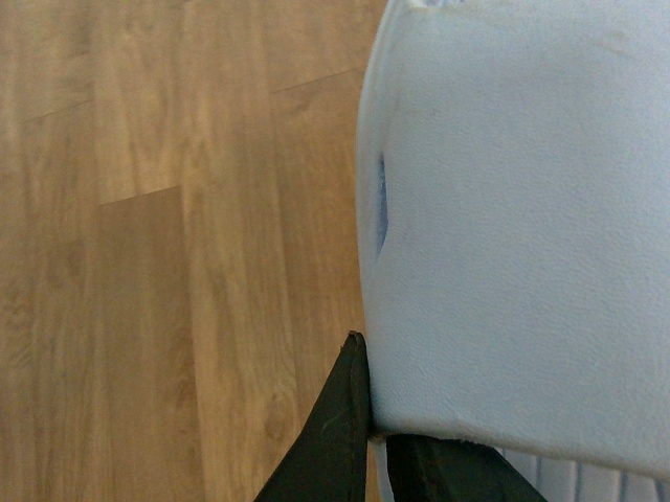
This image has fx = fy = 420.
Looking through the camera, pixel (351, 37) is about three hundred eighty-three millimetres away.
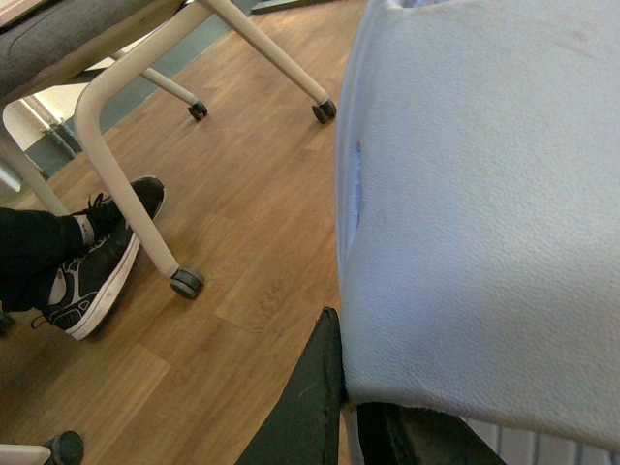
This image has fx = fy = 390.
Looking through the camera, pixel (64, 257) is about seven hundred twenty-seven millimetres away.
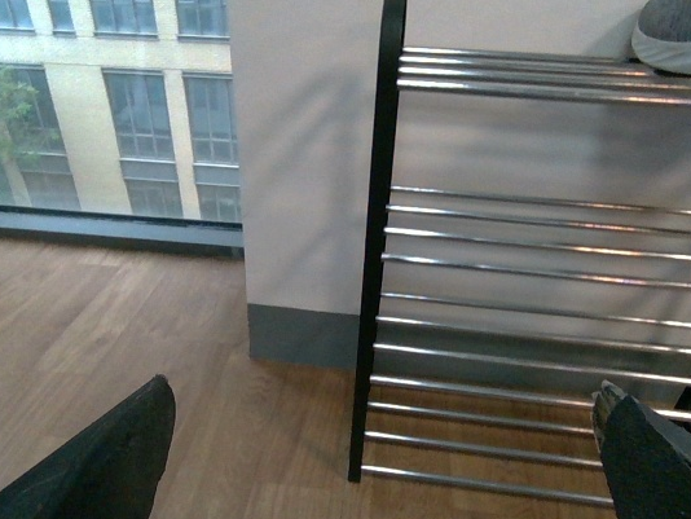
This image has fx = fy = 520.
Looking through the camera, pixel (139, 425) is about eighty-two millimetres away.
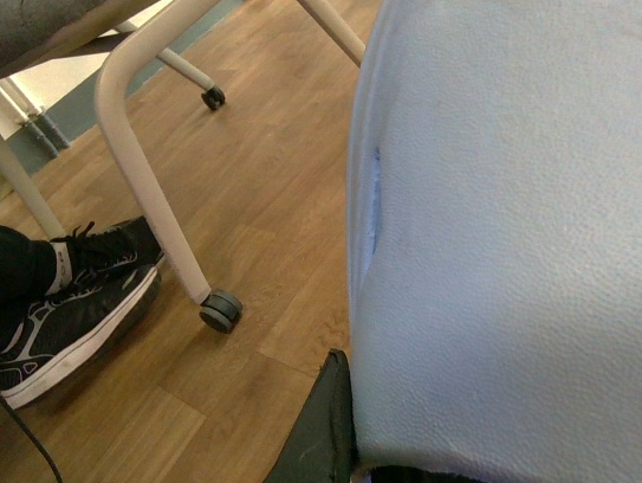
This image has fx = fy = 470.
Looking through the camera, pixel (597, 179) is about sixty-one millimetres away.
